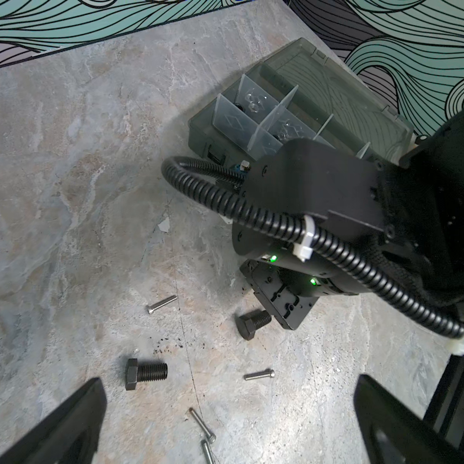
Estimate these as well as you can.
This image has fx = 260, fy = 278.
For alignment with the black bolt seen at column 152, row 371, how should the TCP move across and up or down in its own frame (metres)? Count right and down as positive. -0.081, 0.148
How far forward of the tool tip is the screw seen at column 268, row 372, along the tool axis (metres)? 0.142
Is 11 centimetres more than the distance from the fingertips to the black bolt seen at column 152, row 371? nope
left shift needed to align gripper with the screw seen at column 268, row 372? nope
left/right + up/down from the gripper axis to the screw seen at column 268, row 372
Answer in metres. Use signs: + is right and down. 0.043, 0.182
